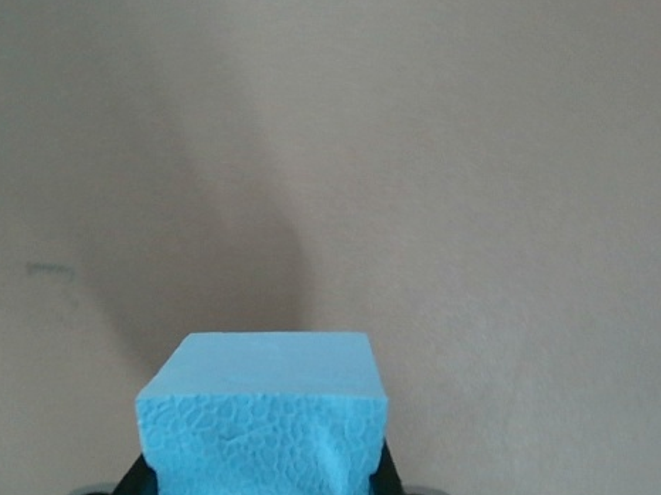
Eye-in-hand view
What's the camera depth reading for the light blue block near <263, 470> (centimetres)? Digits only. 12.6
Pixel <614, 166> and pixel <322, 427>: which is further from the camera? pixel <614, 166>
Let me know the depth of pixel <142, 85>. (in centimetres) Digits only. 21.3
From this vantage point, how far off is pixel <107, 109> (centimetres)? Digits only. 21.4
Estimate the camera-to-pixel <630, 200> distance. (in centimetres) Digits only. 22.8
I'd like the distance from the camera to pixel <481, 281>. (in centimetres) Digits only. 22.9
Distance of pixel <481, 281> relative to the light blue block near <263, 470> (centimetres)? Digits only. 13.5
